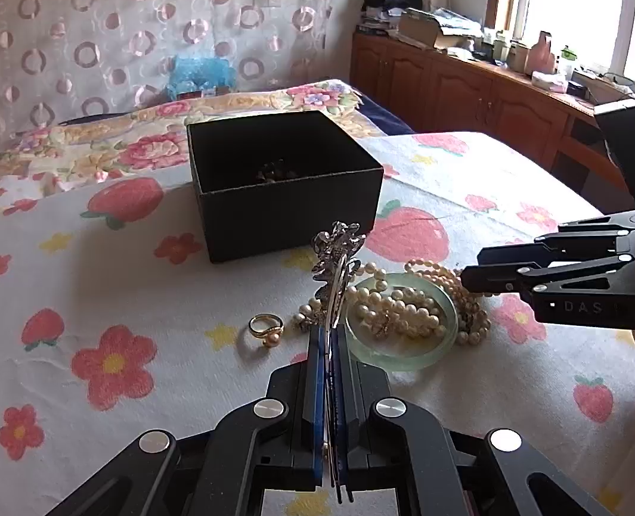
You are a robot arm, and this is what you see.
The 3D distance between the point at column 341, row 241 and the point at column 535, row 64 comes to 1743mm.
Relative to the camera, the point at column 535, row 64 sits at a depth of 1287mm.
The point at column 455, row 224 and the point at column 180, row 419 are 261mm apart.
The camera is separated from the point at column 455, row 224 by 304mm.
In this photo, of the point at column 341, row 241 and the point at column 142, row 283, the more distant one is the point at column 142, row 283.
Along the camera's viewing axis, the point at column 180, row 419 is 163mm out.
